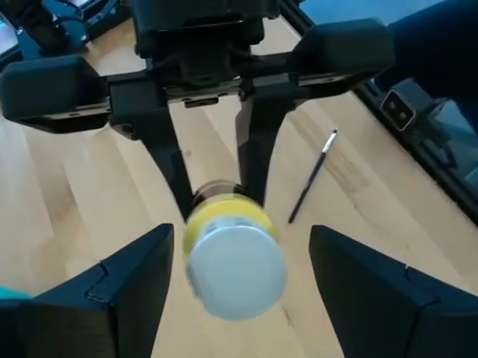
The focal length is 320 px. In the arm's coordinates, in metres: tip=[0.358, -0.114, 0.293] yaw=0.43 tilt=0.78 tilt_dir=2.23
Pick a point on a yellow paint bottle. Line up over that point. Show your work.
Yellow paint bottle: pixel (233, 255)
Going straight down, the gripper lands at: (240, 238)
Gap right in the image ≈ 0.000 m
Gap up in the image ≈ -0.009 m
Image right, in the arm's axes = (cos(yaw), sin(yaw)) = (cos(0.43), sin(0.43)) = (0.909, 0.417)
Image up, in the arm's axes = (-sin(yaw), cos(yaw)) = (-0.417, 0.909)
Move = gap right · image right + gap up · image up = 0.000 · (0.909, 0.417) + (-0.009) · (-0.417, 0.909) = (0.004, -0.008) m
Target = tip + move = (0.358, -0.114) + (0.004, -0.008) = (0.362, -0.122) m
Length of the move = √(0.004² + (-0.008)²) = 0.009 m
Lined up already (within 0.02 m)? 0.009 < 0.02, so yes
